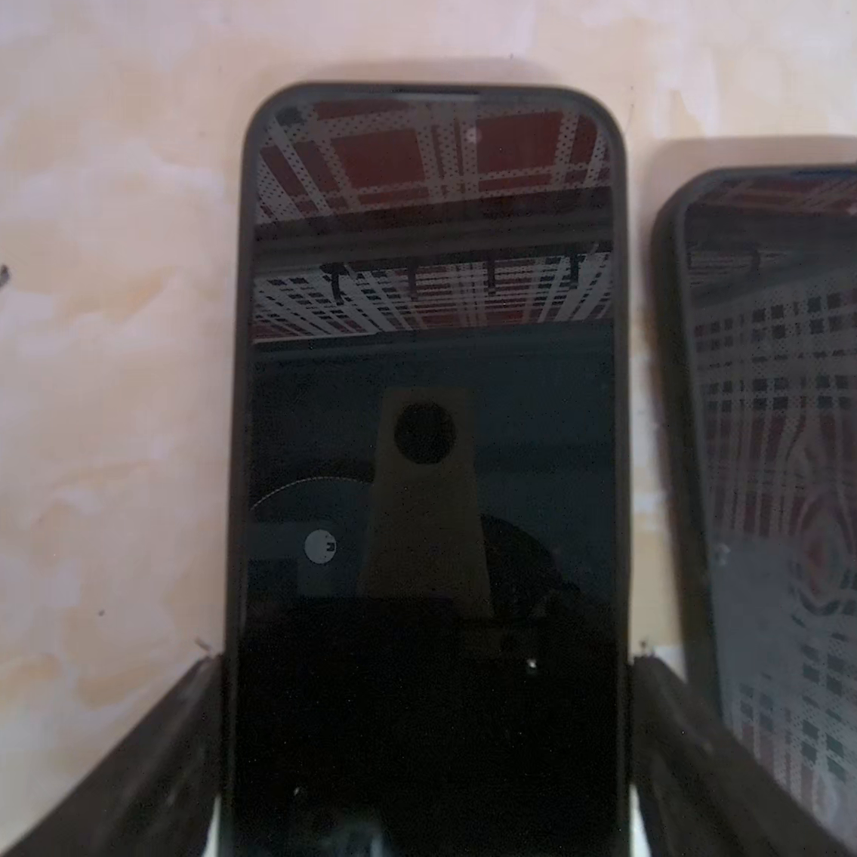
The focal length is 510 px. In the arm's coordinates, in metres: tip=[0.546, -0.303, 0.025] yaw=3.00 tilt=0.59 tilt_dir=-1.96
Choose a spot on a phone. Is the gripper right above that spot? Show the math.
Phone: pixel (429, 597)
Going straight down, the gripper lands at: (423, 692)
Error right in the image ≈ 0.001 m
Error up in the image ≈ 0.016 m
Image right, in the arm's axes = (cos(yaw), sin(yaw)) = (cos(3.00), sin(3.00)) = (-0.990, 0.141)
Image up, in the arm's axes = (-sin(yaw), cos(yaw)) = (-0.141, -0.990)
Move = error right × image right + error up × image up = 0.001 × (-0.990, 0.141) + 0.016 × (-0.141, -0.990) = (-0.003, -0.016) m
Target = tip + move = (0.546, -0.303) + (-0.003, -0.016) = (0.543, -0.319) m
Length of the move = √((-0.003)² + (-0.016)²) = 0.016 m
Lined up (within 0.02 m)? 0.016 < 0.02, so yes
